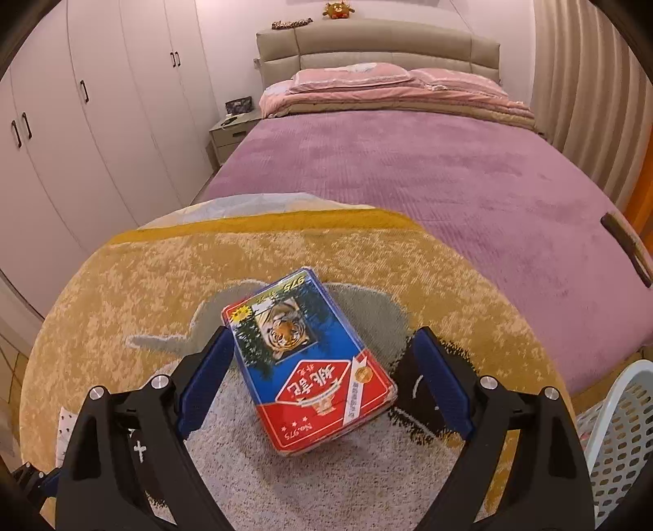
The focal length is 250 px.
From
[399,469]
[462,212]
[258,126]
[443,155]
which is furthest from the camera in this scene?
[258,126]

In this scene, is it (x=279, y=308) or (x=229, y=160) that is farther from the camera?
(x=229, y=160)

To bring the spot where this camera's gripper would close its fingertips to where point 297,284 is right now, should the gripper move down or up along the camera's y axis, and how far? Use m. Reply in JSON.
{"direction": "up", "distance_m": 0.026}

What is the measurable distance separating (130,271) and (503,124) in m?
1.71

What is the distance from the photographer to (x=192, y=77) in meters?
1.31

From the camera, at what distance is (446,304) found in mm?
138

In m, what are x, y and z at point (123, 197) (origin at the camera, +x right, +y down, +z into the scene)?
(-1.031, -0.350, 0.937)

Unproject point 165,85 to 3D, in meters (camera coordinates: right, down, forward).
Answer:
(-1.043, -1.171, 1.060)

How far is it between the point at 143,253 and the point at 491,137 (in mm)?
1278

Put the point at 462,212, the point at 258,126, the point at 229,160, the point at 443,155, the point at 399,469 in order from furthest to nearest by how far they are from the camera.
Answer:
1. the point at 258,126
2. the point at 229,160
3. the point at 443,155
4. the point at 462,212
5. the point at 399,469

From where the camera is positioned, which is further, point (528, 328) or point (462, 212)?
point (462, 212)

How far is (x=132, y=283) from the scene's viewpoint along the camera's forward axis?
0.602 ft

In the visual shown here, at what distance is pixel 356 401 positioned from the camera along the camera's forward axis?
0.10 meters

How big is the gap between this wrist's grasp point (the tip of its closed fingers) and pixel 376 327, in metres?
0.03

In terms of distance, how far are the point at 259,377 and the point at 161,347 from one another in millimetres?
90

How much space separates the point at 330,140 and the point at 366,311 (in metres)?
0.83

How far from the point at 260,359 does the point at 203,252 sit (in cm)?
12.1

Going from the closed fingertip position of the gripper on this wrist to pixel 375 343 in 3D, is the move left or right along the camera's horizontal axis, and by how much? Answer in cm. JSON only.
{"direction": "right", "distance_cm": 2.6}

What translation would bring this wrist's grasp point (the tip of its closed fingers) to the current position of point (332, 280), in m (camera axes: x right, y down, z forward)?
(0.003, -0.027, 0.031)

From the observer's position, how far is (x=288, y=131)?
95.9cm

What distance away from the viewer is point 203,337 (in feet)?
0.47

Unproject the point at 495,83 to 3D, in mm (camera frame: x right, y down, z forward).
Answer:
(1163, -1247, 1076)

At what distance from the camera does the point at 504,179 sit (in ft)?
1.96

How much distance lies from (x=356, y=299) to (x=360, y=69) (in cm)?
149.2

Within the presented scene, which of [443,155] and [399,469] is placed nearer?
[399,469]

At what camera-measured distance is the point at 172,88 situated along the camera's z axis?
44.76 inches

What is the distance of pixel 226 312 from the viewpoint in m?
0.13
